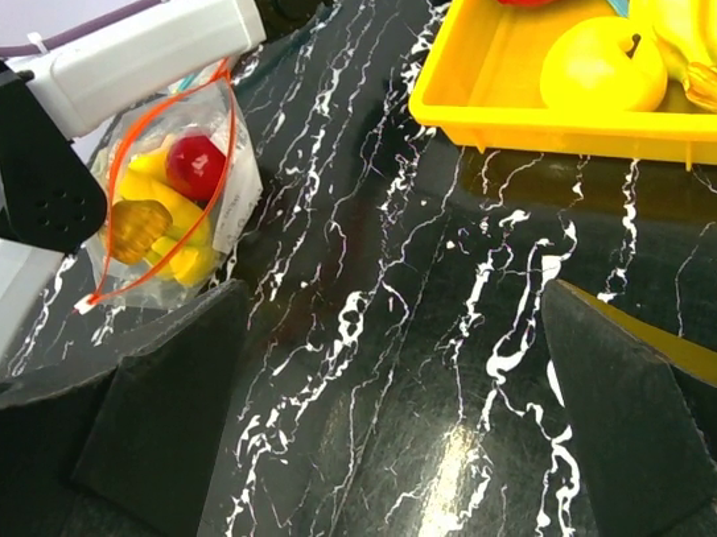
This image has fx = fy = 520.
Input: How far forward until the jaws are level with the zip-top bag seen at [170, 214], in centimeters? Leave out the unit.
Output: 22.9
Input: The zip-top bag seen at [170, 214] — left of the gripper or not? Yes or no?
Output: Yes.
